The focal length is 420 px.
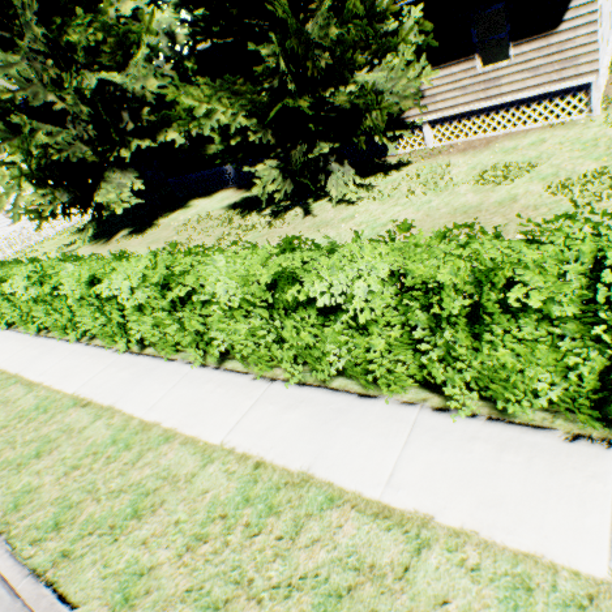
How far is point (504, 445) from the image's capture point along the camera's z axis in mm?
3838

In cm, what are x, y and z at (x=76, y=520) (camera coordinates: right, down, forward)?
(-261, 244, 511)

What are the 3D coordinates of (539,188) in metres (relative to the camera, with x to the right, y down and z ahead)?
(4.96, -2.49, 8.41)

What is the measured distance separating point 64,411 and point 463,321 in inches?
265

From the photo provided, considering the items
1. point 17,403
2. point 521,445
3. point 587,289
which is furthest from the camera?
point 17,403

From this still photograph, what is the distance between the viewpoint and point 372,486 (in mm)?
4018

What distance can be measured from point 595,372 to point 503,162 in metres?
8.86

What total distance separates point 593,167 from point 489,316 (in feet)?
23.8

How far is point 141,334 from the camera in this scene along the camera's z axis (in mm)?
7717

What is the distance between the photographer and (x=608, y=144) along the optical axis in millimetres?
9108

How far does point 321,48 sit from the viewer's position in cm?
997

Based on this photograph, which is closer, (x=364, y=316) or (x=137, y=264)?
(x=364, y=316)

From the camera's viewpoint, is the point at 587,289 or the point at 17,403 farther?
the point at 17,403

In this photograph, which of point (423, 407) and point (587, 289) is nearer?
point (587, 289)

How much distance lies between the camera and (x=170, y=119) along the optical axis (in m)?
16.5

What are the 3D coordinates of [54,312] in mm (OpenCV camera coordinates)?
(-5510, 118, 9630)

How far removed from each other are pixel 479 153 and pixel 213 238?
28.6 feet

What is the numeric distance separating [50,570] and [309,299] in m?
3.86

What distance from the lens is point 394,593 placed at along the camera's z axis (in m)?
3.20

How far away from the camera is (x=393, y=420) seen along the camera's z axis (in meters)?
4.57

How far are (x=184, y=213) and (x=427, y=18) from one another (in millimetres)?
12540

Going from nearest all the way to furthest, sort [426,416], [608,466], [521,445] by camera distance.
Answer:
[608,466] < [521,445] < [426,416]

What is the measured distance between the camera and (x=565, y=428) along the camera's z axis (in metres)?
3.74
